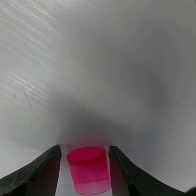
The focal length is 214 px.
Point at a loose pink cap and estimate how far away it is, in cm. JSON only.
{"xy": [88, 170], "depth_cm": 14.1}
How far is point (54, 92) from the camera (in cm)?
12.9
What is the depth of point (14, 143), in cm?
14.6
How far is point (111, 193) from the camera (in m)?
0.17
